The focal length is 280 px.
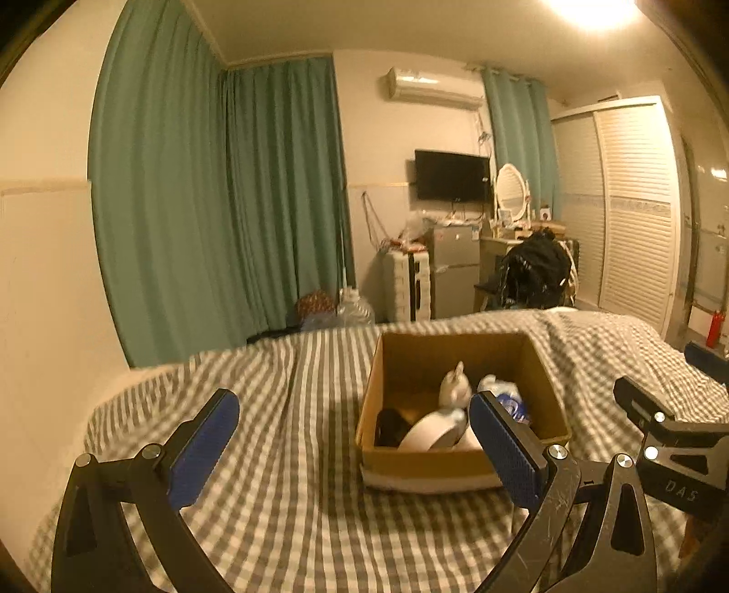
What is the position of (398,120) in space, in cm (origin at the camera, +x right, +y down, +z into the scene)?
(38.6, -163.9, 196.5)

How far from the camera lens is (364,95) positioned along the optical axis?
73.86 inches

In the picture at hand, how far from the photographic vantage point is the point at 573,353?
0.40 metres

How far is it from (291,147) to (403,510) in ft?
7.92

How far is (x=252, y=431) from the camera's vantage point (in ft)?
1.03

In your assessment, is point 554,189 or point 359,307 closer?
point 359,307

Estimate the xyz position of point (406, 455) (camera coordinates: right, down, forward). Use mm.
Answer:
(47, 127, 225)

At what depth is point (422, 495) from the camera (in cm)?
27.3

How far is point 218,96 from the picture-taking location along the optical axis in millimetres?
1551

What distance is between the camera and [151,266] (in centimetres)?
88.6

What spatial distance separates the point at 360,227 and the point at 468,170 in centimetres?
110.8

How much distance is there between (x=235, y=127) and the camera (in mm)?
1794

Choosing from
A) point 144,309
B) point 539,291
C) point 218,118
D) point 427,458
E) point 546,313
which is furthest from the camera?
point 218,118

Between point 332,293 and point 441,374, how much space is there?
206.5cm

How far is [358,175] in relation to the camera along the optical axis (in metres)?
2.10

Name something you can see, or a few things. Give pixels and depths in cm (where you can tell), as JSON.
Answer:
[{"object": "white figurine", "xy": [454, 388], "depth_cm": 34.5}, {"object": "blue-and-white packet", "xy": [508, 402]}, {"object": "white suitcase", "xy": [406, 288], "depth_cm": 195.3}, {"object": "small fridge", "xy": [456, 269], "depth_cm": 199.2}, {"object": "open cardboard box", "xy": [460, 463], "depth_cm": 22.1}, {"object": "white wardrobe", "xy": [634, 210]}]

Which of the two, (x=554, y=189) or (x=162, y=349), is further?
(x=554, y=189)

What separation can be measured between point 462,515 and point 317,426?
0.730 feet
